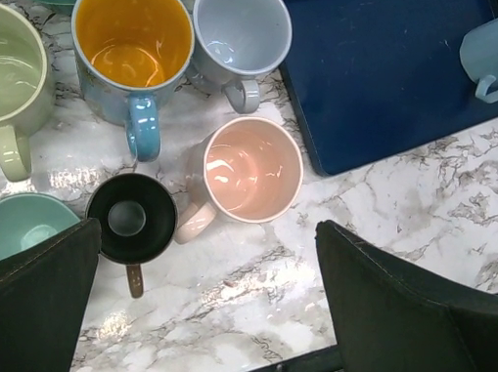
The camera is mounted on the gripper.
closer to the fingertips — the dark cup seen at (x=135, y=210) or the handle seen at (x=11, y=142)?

The handle.

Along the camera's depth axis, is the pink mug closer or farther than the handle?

Farther.

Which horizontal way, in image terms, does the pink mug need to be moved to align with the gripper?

Left.

